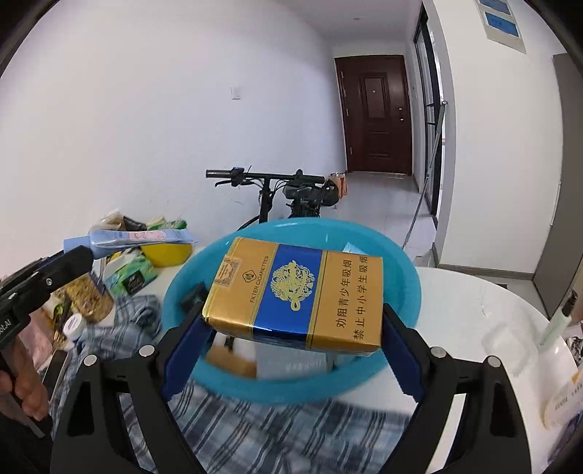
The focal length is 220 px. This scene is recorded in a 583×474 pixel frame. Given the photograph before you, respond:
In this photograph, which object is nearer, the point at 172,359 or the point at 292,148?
the point at 172,359

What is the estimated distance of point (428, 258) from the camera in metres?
1.564

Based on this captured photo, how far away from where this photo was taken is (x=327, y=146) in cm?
278.0

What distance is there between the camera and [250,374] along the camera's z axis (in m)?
0.189

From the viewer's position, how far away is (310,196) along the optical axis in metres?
1.488

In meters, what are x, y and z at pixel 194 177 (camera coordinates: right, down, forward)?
(-0.463, -0.320, 0.979)

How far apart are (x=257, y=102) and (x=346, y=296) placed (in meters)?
1.591

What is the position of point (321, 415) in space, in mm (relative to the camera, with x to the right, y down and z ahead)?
(36, 194, 197)

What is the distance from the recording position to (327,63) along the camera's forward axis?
2518mm

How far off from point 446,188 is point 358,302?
62.13 inches

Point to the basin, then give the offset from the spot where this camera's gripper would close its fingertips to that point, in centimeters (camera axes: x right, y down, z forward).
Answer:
(408, 277), offset (14.6, 0.5, 12.0)

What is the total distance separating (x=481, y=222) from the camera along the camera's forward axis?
1053 mm

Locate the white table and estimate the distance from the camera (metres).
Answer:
(474,303), 0.286 metres

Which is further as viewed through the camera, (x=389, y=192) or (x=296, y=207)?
(x=389, y=192)

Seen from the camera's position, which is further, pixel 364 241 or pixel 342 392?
pixel 364 241

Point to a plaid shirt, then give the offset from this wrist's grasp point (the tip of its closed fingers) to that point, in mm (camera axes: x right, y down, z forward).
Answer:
(292, 430), offset (1, 171, 56)

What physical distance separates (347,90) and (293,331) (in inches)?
163.32

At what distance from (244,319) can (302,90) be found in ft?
7.933

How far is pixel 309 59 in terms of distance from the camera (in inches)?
76.85

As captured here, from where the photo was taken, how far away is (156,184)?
79.3cm
